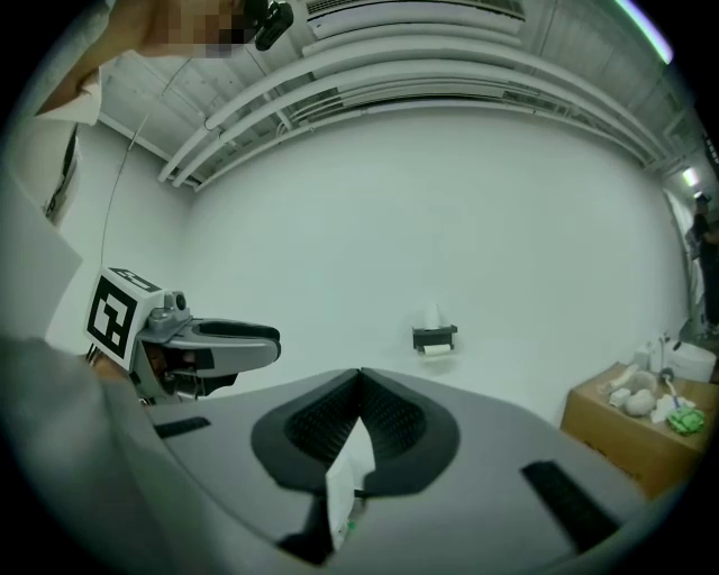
Q1. Quick one: depth of point (479, 390)?
A1. The scene depth at point (479, 390) is 22.8 in.

Q2. For this photo, is the holder at (433, 337) or point (274, 186) closer to the camera?
A2. In the comparison between the holder at (433, 337) and point (274, 186), the closer to the camera is the holder at (433, 337).

Q3. Ranking point (290, 154) and point (348, 245) by distance from the camera, which comes out farther?
A3. Between point (290, 154) and point (348, 245), the greater distance from the camera belongs to point (290, 154).

Q4. depth check: point (318, 174) vs point (354, 259), which is farther
A4. In this photo, of point (318, 174) and point (354, 259), the more distant one is point (318, 174).

Q5. Work out how far point (453, 275) is from the camera's viewpoint.
A5. Point (453, 275) sits 26.5 in from the camera.

